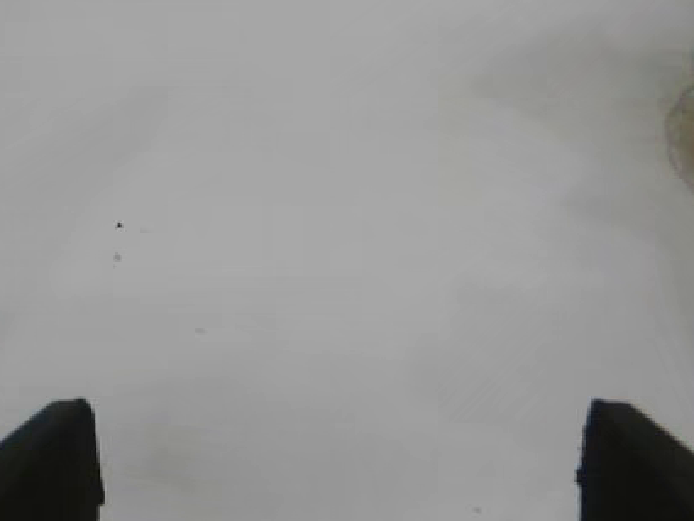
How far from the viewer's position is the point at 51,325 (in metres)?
0.391

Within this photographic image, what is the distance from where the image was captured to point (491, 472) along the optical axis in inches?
14.02

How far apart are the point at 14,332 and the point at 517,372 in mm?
223

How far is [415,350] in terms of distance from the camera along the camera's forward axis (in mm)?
387

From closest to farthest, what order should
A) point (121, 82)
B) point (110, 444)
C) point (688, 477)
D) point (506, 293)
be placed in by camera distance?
point (688, 477), point (110, 444), point (506, 293), point (121, 82)

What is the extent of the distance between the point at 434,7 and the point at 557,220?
166 mm

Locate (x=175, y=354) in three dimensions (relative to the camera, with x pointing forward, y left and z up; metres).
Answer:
(0.384, 0.076, -0.041)

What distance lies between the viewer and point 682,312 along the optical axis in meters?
0.402

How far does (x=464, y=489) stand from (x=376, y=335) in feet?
0.257

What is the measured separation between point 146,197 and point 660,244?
0.827 feet

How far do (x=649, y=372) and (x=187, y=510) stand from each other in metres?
0.205

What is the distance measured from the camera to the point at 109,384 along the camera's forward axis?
37.5cm

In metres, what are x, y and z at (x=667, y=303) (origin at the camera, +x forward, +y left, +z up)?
(0.405, -0.148, -0.020)

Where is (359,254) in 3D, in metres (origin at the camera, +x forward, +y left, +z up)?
(0.417, -0.006, 0.003)

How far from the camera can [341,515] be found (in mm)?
345

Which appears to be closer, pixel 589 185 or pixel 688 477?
pixel 688 477

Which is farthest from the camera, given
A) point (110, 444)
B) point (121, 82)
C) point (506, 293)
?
point (121, 82)

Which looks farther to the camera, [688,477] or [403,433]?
[403,433]

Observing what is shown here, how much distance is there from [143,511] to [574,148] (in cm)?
27.9

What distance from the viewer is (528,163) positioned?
452 millimetres

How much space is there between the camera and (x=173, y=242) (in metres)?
0.418

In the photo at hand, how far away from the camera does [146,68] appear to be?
19.11 inches
